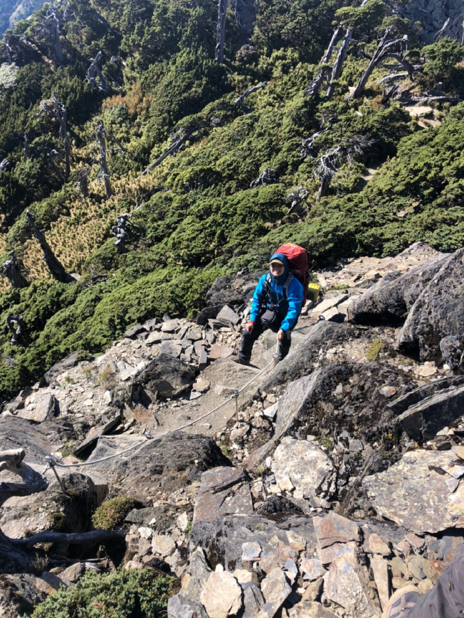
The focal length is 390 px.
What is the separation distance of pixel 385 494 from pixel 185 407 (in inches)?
175

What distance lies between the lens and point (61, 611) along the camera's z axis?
3061 millimetres

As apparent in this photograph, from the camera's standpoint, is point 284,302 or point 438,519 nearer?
point 438,519

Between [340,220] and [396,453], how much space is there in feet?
29.9

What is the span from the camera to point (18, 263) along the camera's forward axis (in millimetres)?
17500

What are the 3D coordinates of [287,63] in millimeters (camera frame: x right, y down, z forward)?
(3984, -17539, 27922)

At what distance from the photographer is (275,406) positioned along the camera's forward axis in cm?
572

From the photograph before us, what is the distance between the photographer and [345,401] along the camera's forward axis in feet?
15.2

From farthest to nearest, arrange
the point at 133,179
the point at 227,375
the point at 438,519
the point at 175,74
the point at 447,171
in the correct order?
the point at 175,74, the point at 133,179, the point at 447,171, the point at 227,375, the point at 438,519

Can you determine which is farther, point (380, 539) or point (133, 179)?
point (133, 179)

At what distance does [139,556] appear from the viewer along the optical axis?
398cm

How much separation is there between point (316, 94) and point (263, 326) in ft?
66.8

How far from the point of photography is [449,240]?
9.74 m

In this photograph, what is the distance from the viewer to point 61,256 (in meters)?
19.6

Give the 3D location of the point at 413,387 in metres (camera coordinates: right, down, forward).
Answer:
(2.01, 0.88, 4.35)

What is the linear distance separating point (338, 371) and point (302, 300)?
1.29 metres

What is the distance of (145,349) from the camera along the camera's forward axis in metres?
9.05

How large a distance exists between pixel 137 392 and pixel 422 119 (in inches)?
806

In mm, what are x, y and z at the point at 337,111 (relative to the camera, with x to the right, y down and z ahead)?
(5432, -10203, 20219)

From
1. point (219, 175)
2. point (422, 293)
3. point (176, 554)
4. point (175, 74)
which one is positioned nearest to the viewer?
point (176, 554)

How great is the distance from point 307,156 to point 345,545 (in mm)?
18001

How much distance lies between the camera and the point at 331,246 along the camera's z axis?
10602 mm

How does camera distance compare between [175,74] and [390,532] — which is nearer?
[390,532]
